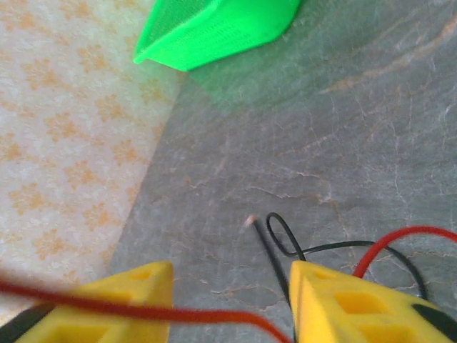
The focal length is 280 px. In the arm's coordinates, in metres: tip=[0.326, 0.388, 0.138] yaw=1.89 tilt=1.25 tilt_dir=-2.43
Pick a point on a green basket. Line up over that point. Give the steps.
Green basket: at (188, 33)
Spot straight below the gripper: (388, 309)
Error right in the picture ~ -0.105 m
Error up in the picture ~ 0.315 m
Picture right, in the arm's axes = (cos(yaw), sin(yaw)) = (cos(1.89), sin(1.89)) = (-0.314, 0.949)
Picture up, in the arm's axes = (-sin(yaw), cos(yaw)) = (-0.949, -0.314)
Move = error right * picture right + error up * picture up = -0.105 * (-0.314, 0.949) + 0.315 * (-0.949, -0.314) = (-0.266, -0.199) m
New position = tip + move = (0.326, 0.388) + (-0.266, -0.199) = (0.060, 0.189) m
Distance to move = sqrt((-0.266)**2 + (-0.199)**2) = 0.332 m
Lined up to begin with (within 0.02 m)? 0.332 >= 0.02, so no
